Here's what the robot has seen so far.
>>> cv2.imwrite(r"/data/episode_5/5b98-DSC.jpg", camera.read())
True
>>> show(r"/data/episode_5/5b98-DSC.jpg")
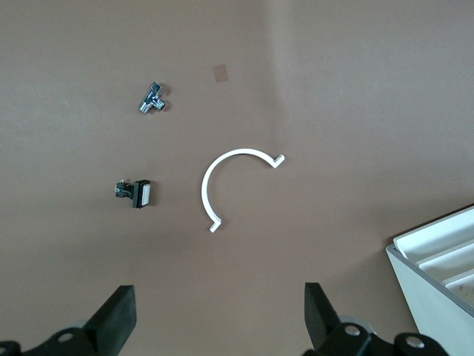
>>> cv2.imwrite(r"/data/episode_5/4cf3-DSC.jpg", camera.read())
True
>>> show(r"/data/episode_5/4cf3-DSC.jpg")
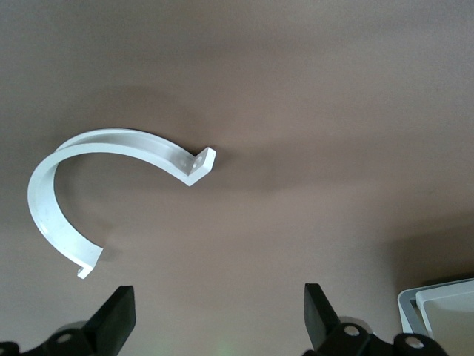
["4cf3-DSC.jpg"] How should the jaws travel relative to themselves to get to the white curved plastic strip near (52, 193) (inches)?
6.1 inches to the left / 1.7 inches up / 3.7 inches forward
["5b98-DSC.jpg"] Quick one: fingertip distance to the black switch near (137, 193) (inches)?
approximately 16.1 inches
